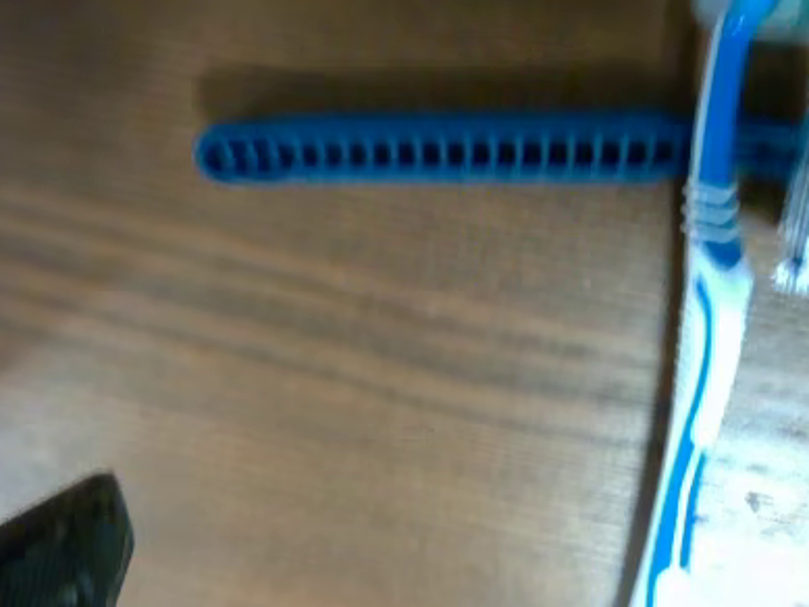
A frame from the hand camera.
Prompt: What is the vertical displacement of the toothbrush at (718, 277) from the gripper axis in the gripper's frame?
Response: 0.016m up

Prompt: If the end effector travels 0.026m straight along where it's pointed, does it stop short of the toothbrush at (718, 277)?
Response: Yep

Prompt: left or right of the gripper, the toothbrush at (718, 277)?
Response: Right

